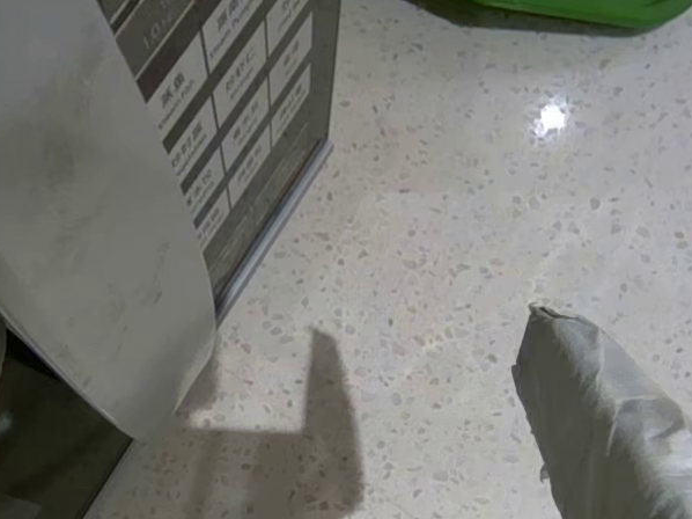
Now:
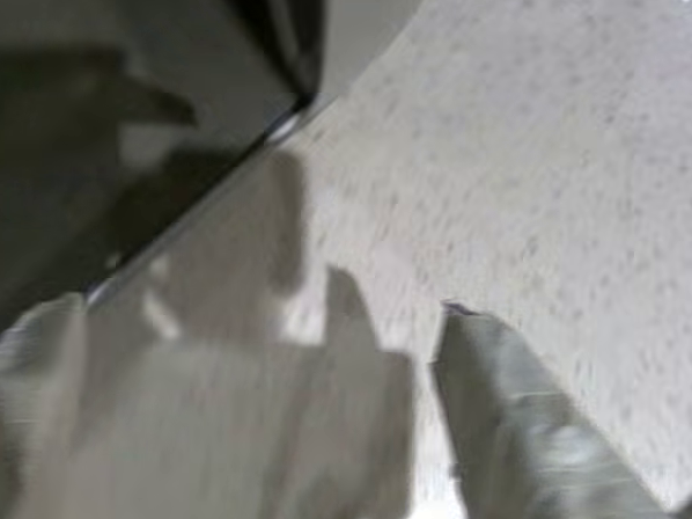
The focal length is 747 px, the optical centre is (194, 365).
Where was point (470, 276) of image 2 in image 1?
out of view
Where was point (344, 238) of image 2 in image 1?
out of view
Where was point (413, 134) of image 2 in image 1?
out of view
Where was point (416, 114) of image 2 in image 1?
[446, 498]
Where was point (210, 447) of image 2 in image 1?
out of view
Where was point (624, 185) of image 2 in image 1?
out of view
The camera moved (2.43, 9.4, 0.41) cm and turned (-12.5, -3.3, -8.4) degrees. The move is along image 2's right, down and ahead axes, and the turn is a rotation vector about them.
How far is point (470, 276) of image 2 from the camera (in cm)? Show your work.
Same point in image 1: out of view, so can't triangulate
Depth by eye: about 25.8 cm
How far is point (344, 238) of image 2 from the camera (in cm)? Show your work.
Same point in image 1: out of view, so can't triangulate
Depth by eye: about 26.6 cm
